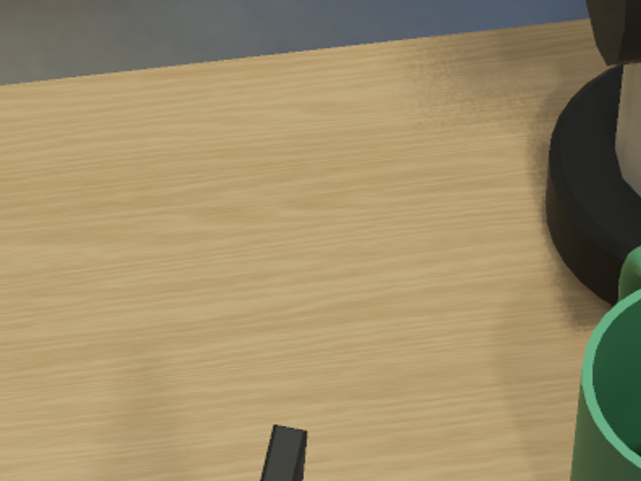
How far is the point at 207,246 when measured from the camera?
0.734 meters

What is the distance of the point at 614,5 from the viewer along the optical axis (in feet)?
1.989

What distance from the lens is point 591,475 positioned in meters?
0.583

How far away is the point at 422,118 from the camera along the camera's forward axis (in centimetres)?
77.0

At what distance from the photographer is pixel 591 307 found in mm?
709
